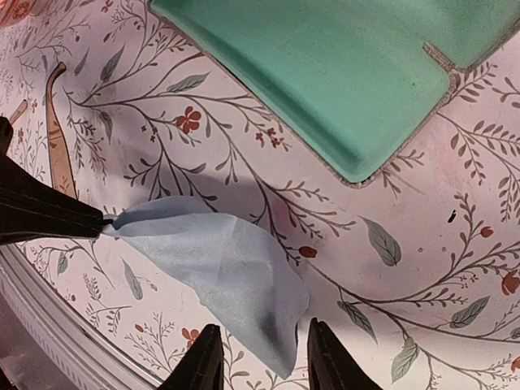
1. Is the light blue cloth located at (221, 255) leftward or rightward of the gripper?
left
2. Would the hand remain short of the light blue cloth following a 6 cm forward move along its axis?
no
3. To aim straight at the light blue cloth, how far up or down in the gripper frame should the gripper travel?
up by 1.7 cm
